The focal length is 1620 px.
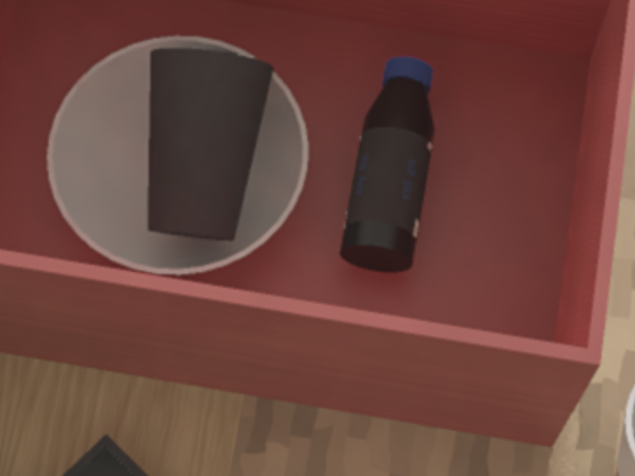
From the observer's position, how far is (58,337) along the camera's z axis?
35.69 inches

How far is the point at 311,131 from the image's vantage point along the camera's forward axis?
1008 millimetres

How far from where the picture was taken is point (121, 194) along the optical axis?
0.99 m

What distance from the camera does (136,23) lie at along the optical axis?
1.03m

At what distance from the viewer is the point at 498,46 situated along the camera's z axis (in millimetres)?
1030

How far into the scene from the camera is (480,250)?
981 mm

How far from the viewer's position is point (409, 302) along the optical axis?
96.9 cm

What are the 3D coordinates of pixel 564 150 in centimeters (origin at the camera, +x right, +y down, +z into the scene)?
(15.3, -5.4, 100.4)

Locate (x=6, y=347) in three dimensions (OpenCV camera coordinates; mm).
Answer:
(-181, 64, 948)

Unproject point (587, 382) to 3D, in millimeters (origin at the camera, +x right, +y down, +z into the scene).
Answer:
(135, 72, 812)

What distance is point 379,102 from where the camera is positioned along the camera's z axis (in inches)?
38.42

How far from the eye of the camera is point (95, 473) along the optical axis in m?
0.93
